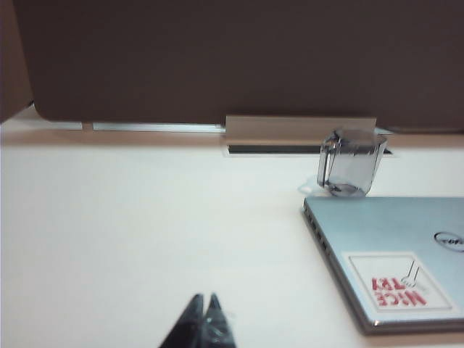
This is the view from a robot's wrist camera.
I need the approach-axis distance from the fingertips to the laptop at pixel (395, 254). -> 23.5cm.
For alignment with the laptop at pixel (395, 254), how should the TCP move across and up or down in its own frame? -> The gripper should go 19.4cm right and 19.4cm down.
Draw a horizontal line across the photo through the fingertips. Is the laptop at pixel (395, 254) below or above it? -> The laptop at pixel (395, 254) appears above the fingertips in the photo.
